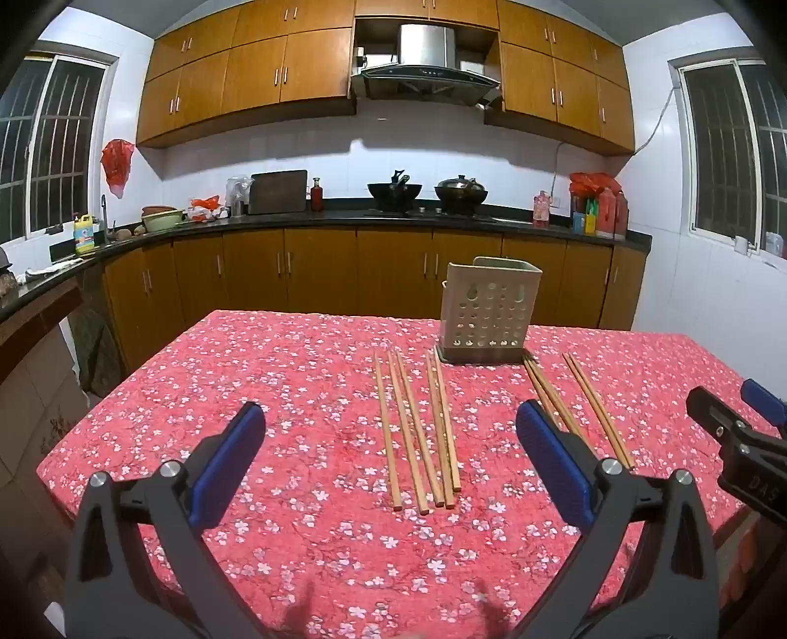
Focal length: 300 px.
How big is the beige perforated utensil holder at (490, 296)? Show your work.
Physical size ≈ 15.7 cm
Edge pixels: (485, 363), (493, 257)
Size in the image = sqrt((493 - 485)^2 + (363 - 257)^2) = 106 px
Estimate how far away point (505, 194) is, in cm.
188.2
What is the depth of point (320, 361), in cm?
41.5
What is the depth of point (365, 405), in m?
0.328
